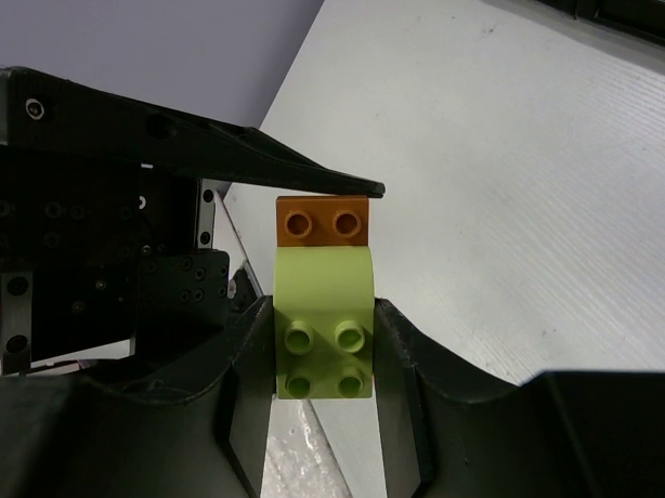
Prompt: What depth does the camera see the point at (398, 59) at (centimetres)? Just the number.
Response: 46.0

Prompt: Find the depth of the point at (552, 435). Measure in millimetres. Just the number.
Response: 35

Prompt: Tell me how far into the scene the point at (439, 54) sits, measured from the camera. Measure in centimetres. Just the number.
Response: 41.8

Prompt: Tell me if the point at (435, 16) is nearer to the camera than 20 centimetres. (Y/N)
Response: N

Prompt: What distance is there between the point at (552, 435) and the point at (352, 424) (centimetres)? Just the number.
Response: 44.1

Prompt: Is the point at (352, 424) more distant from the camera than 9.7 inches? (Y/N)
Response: Y

